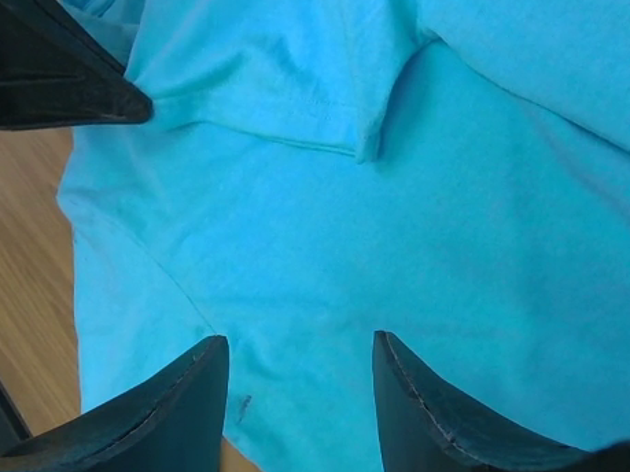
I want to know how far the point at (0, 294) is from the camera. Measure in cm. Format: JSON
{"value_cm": 43.9}
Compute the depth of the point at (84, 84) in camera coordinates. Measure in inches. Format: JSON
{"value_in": 11.1}
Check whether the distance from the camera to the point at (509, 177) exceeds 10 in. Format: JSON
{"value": false}
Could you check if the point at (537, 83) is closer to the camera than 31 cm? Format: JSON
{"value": true}
